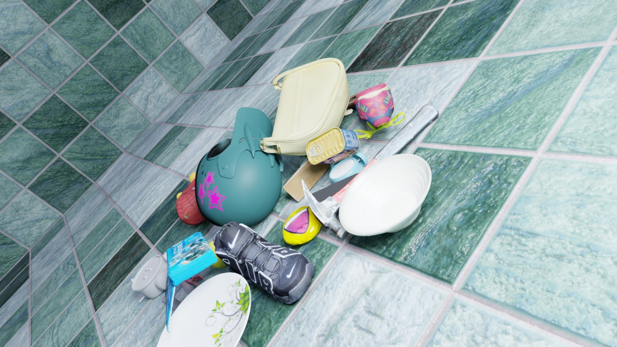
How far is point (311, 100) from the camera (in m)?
0.962
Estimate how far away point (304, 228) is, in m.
0.875
